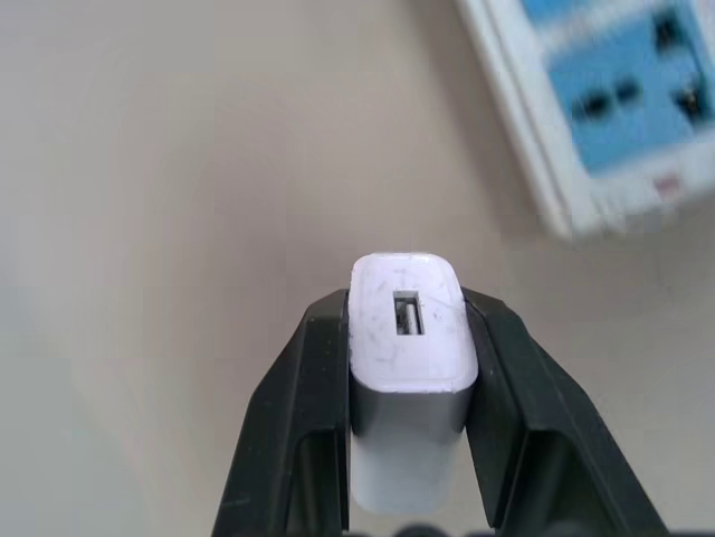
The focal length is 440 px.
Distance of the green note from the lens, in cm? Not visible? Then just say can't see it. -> can't see it
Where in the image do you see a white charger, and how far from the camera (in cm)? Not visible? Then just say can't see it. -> x=409, y=336, 7.6 cm
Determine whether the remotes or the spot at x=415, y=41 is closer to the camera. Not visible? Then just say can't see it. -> can't see it
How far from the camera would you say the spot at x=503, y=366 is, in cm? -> 6.6
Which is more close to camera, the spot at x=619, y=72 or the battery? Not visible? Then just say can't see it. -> can't see it
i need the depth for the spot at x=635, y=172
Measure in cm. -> 11.3
